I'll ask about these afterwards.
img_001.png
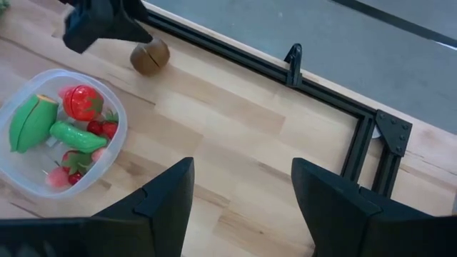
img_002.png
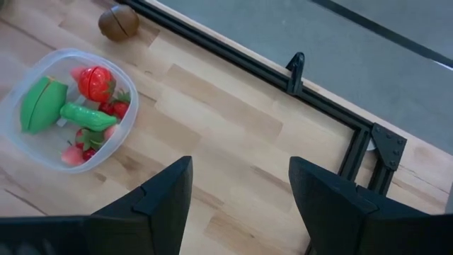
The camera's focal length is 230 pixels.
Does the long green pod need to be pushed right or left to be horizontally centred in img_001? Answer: right
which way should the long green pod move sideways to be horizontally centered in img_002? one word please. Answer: right
